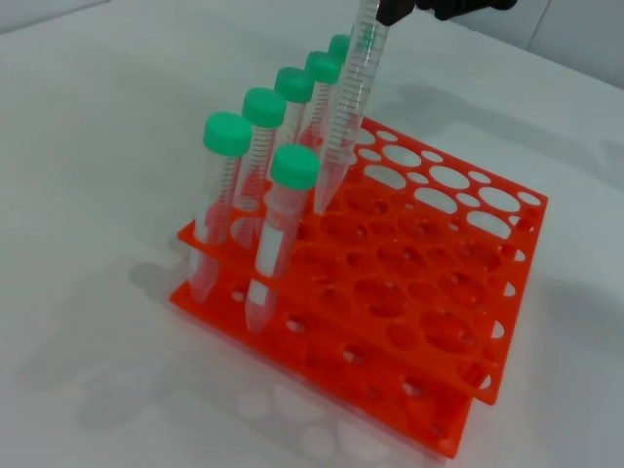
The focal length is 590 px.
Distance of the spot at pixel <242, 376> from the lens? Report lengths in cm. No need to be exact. 31 cm
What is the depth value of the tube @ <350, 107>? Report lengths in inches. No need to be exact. 13 in
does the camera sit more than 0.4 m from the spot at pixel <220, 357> No
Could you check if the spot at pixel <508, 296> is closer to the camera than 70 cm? Yes
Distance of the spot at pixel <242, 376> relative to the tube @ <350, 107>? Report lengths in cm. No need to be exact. 16 cm
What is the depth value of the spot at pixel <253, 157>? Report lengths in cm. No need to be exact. 31 cm
